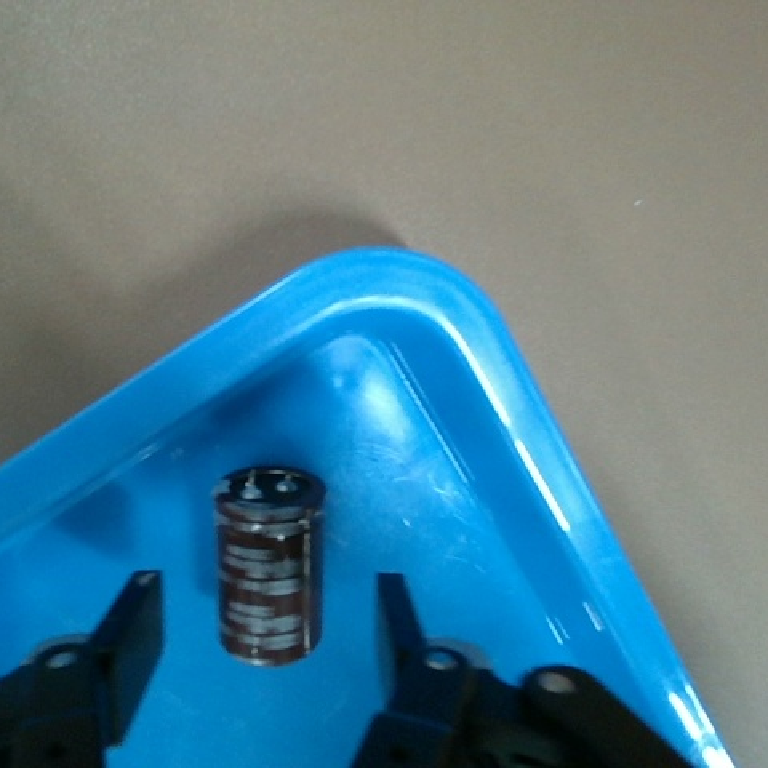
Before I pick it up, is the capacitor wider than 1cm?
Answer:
yes
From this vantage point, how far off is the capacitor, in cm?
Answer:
14.7
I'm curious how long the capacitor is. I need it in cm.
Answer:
5.0
